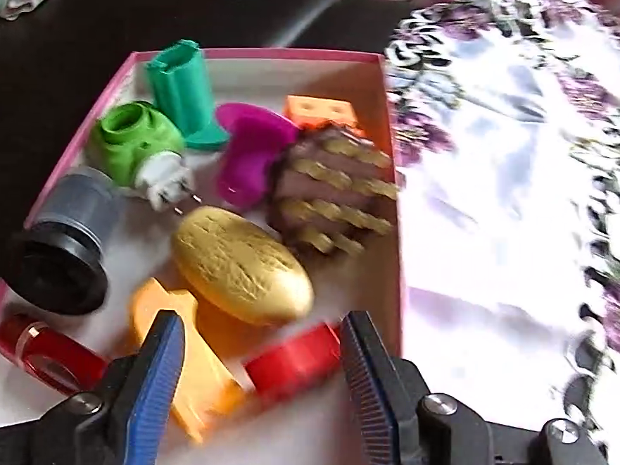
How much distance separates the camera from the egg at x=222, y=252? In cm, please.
The camera is 19.3 cm from the egg at x=222, y=252.

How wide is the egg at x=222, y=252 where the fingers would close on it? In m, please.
Around 0.040 m, I'd say.

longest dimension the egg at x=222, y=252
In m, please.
Looks like 0.074 m.

